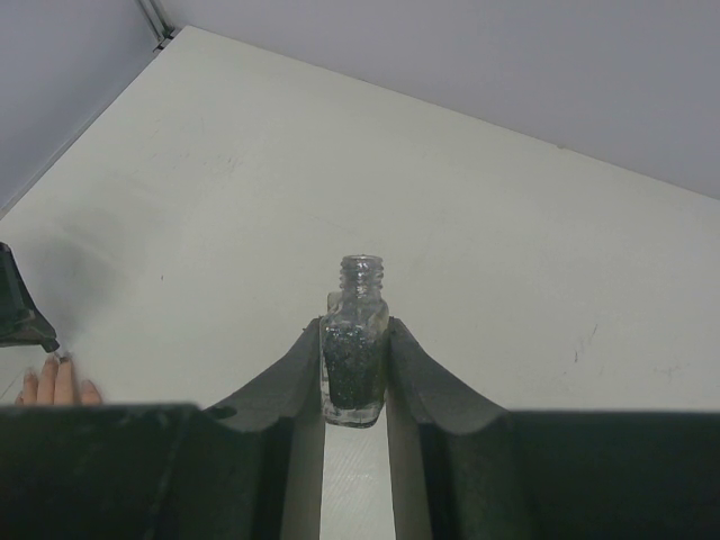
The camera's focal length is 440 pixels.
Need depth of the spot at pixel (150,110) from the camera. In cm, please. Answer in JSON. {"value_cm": 71.7}
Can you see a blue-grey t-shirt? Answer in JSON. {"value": false}
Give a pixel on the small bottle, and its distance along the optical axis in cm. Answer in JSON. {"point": [354, 326], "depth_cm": 11.5}
